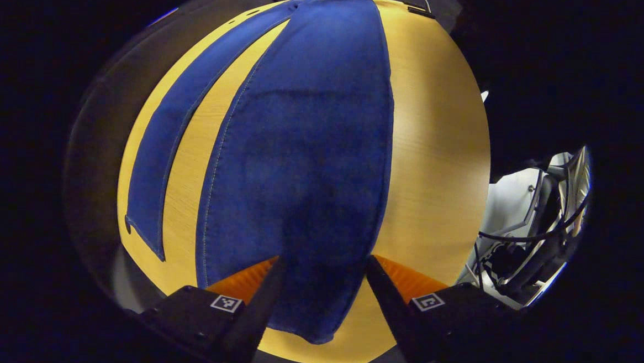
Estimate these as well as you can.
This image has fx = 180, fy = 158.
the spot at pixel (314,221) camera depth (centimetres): 14.3
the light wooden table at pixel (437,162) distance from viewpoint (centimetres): 14.0
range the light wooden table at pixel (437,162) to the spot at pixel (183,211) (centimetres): 29.0
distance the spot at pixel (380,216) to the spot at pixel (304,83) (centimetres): 17.1
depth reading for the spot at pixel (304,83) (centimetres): 16.5
